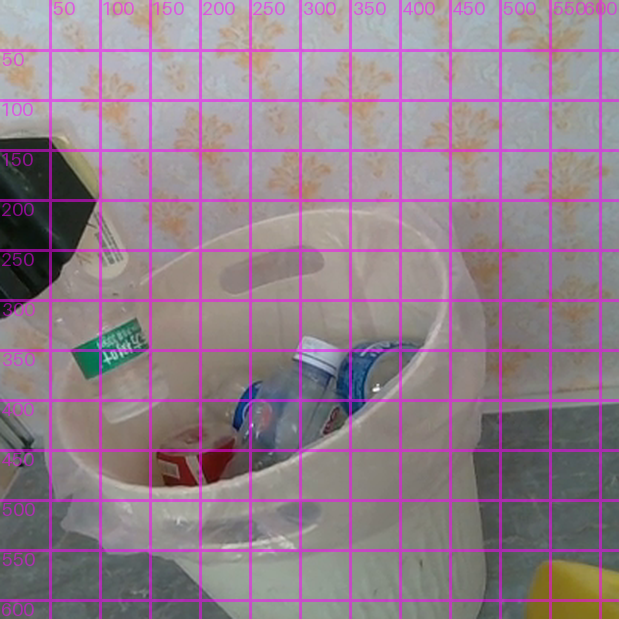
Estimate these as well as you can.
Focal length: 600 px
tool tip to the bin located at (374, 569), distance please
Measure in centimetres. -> 28.4
